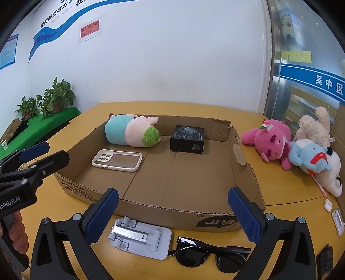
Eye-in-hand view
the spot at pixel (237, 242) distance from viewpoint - 18.0 cm
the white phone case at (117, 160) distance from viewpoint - 35.8 cm
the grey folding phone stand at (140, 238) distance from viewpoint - 17.7 cm
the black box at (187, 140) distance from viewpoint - 37.5 cm
